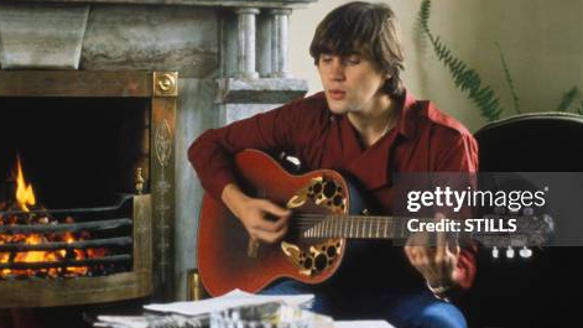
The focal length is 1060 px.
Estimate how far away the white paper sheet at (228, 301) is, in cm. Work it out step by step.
Opposite edges: (144, 307), (314, 296)
True size ~ 31.7 cm
Size in the image = sqrt((314 - 144)**2 + (307 - 296)**2) = 170 px
Depth = focal length * true size / size in the image = 1060 * 31.7 / 170 = 197.7 cm
